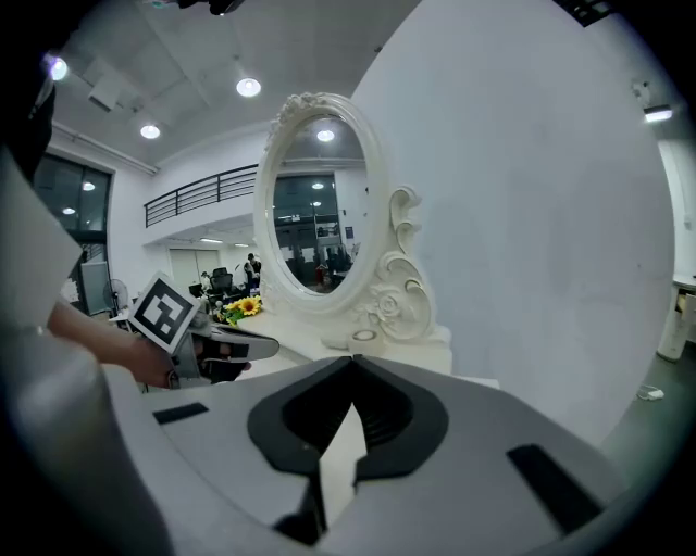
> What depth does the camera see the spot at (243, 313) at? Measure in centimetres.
63 centimetres
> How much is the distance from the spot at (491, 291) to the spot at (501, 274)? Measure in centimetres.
6 centimetres
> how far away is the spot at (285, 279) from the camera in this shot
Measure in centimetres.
56 centimetres
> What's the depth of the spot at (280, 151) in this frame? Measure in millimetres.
494 millimetres
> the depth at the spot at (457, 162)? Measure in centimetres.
43 centimetres
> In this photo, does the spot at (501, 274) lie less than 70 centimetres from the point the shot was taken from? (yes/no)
yes
